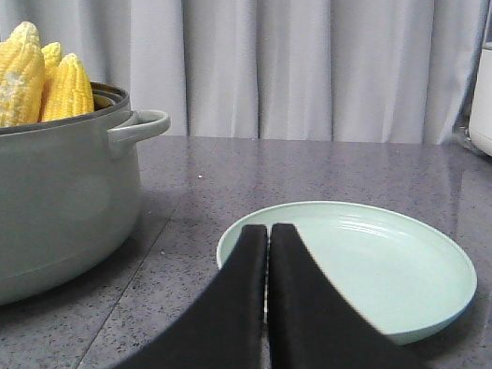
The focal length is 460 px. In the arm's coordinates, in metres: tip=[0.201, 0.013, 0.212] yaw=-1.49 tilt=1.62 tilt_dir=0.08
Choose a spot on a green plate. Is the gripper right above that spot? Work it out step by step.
Green plate: at (372, 269)
Spot straight below the gripper: below the image
Gap right in the image ≈ 0.098 m
Gap up in the image ≈ 0.229 m
Image right, in the arm's axes = (cos(yaw), sin(yaw)) = (cos(-1.49), sin(-1.49)) = (0.081, -0.997)
Image up, in the arm's axes = (-sin(yaw), cos(yaw)) = (0.997, 0.081)
Move = gap right * image right + gap up * image up = 0.098 * (0.081, -0.997) + 0.229 * (0.997, 0.081) = (0.236, -0.079) m
Goal = tip + move = (0.201, 0.013) + (0.236, -0.079) = (0.437, -0.066) m
Length of the move = sqrt(0.236^2 + (-0.079)^2) = 0.249 m
Lined up (within 0.02 m)? 0.249 >= 0.02, so no
